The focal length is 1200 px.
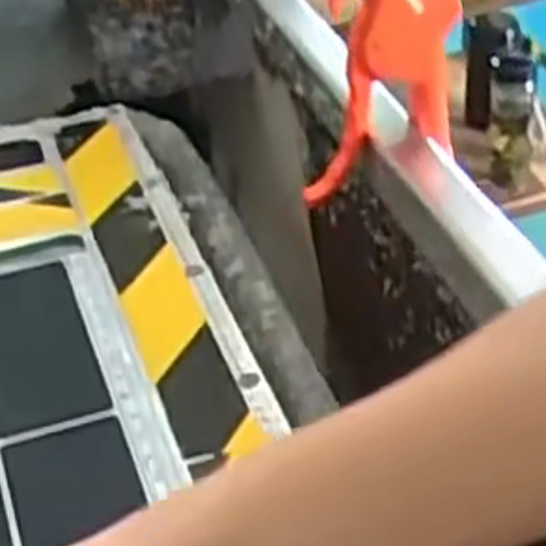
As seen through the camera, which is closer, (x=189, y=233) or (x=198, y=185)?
(x=189, y=233)

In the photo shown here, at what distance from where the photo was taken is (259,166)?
3.699ft

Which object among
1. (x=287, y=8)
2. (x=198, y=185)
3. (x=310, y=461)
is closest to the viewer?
(x=310, y=461)

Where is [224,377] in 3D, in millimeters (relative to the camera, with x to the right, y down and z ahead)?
(-24, 52, 592)

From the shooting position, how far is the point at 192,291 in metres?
0.652

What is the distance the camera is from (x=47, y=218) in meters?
0.730

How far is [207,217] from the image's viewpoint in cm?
74.5

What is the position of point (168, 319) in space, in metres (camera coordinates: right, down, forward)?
(-0.055, 0.025, 0.635)

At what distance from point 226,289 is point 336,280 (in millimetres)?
159

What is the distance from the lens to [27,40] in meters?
1.051

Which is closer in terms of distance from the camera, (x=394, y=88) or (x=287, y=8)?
(x=394, y=88)

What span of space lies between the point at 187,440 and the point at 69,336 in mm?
139

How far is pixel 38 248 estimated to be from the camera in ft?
2.301

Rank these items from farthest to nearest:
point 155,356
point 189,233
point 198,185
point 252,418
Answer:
point 198,185
point 189,233
point 155,356
point 252,418

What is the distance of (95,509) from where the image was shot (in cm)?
59.1

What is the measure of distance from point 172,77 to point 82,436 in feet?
1.420

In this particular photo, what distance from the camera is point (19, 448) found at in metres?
0.568

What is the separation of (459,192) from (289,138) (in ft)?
1.450

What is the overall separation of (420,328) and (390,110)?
0.139 meters

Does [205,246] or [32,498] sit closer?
[32,498]

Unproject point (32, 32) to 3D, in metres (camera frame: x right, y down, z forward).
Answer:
(-0.207, -0.207, 1.048)

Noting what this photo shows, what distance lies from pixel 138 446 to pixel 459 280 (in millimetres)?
178

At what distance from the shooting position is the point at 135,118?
32.92 inches
